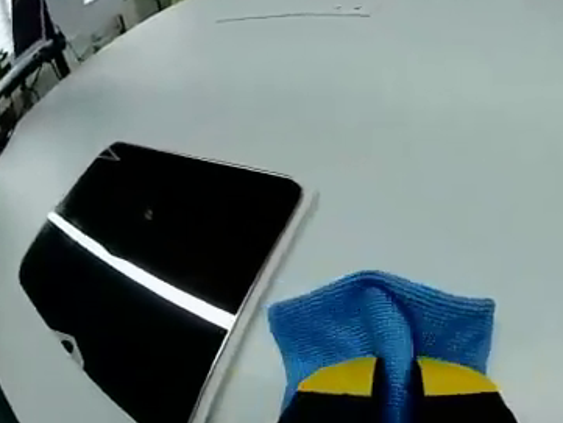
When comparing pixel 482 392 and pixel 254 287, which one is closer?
pixel 482 392

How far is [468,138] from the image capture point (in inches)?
7.64

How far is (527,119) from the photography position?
19.5 cm

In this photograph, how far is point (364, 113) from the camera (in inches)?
9.23

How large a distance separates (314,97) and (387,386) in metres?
0.229

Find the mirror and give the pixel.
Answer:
(158,270)

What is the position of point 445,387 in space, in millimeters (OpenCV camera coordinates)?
(44, 53, 77)

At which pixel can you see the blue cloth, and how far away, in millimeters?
[384, 330], 102 millimeters

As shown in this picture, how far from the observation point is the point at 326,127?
23.1 centimetres

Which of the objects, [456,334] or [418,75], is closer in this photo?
[456,334]

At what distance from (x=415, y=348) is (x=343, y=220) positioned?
8.4 centimetres

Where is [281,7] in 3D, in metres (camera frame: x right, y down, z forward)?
(-0.024, -0.360, 0.509)

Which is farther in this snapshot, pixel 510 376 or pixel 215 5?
pixel 215 5

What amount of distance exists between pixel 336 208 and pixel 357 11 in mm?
390

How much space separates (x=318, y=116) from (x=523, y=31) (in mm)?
361

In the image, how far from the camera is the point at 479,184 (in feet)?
0.546

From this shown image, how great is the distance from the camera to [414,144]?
0.200 m

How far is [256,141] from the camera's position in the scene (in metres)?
0.238

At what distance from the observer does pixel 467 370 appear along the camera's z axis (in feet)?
0.272
